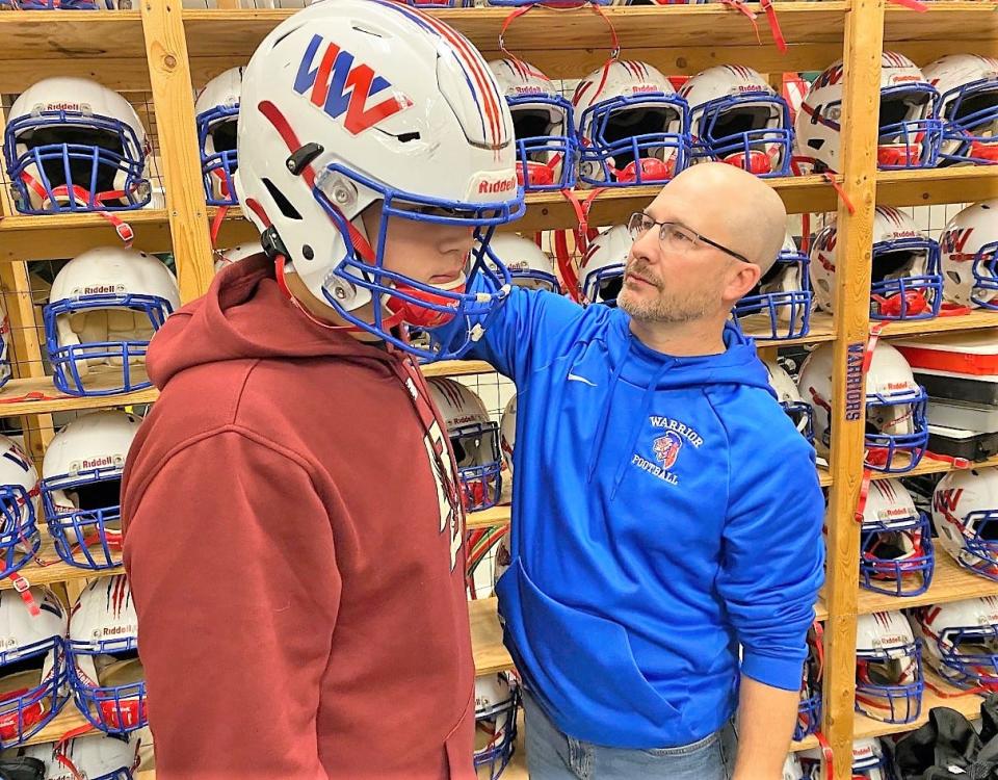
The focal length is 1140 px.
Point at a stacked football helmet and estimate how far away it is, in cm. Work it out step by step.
Location: (87, 487)
Edges: (81, 568), (96, 412)
Span in the image = sqrt((96 - 81)^2 + (568 - 412)^2) = 157 px
Actual span: about 27.1 cm
Depth = focal length * actual span / span in the image = 1140 * 27.1 / 157 = 196.8 cm
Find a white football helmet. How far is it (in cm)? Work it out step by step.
Location: (106, 657)
Edges: (100, 578), (114, 732)
Span in the image = sqrt((114 - 100)^2 + (732 - 578)^2) = 155 px
Actual span: about 27.0 cm
Depth = focal length * actual span / span in the image = 1140 * 27.0 / 155 = 198.6 cm
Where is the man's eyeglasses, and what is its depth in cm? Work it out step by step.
Location: (674, 235)
Edges: (628, 222), (750, 261)
Span in the image = sqrt((750 - 628)^2 + (261 - 222)^2) = 128 px
Actual span: about 18.1 cm
Depth = focal length * actual span / span in the image = 1140 * 18.1 / 128 = 161.2 cm
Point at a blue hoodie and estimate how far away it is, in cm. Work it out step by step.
Location: (650, 524)
Edges: (603, 306), (693, 739)
Span in the image = sqrt((693 - 603)^2 + (739 - 306)^2) = 442 px
Actual span: about 61.1 cm
Depth = focal length * actual span / span in the image = 1140 * 61.1 / 442 = 157.6 cm
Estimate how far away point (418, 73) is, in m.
1.131
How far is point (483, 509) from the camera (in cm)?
206.1
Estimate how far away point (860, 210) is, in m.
2.107
